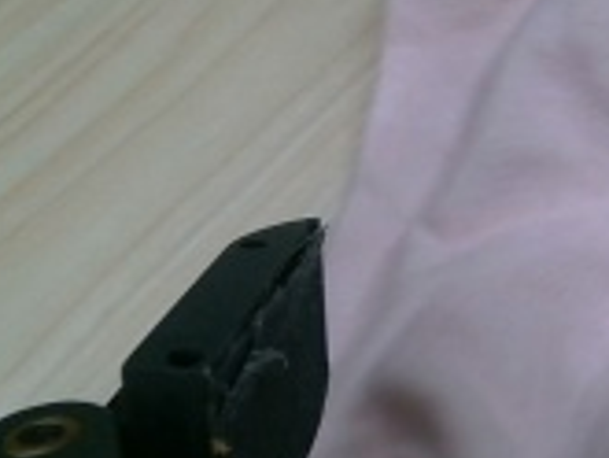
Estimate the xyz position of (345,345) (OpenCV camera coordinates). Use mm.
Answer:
(7, 20, 136)

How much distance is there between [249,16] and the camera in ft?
0.614

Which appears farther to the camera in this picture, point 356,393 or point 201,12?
point 201,12

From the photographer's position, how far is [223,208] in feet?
0.547

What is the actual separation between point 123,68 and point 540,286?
105mm

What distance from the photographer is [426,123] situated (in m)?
0.157

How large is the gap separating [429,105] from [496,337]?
53mm

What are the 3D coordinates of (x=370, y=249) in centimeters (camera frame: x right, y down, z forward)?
(1.3, 0.4, 15.2)

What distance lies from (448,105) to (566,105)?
28mm

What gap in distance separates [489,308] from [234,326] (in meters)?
0.063

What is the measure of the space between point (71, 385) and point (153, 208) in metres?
0.037

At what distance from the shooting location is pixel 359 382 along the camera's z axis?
12.0 cm

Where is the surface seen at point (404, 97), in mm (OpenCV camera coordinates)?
(20, -26, 161)

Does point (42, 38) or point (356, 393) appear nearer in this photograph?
point (356, 393)

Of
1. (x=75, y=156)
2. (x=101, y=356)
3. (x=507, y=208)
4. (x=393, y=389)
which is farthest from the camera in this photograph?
(x=75, y=156)

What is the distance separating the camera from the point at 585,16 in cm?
13.5

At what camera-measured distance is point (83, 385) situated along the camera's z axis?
0.155 metres

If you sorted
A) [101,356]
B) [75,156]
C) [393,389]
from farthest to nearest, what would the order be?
[75,156] → [101,356] → [393,389]

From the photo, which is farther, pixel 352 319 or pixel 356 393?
pixel 352 319

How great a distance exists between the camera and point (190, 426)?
71mm

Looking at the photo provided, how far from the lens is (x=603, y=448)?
0.121m

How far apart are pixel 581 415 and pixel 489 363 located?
17 millimetres

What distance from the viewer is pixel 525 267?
130 millimetres
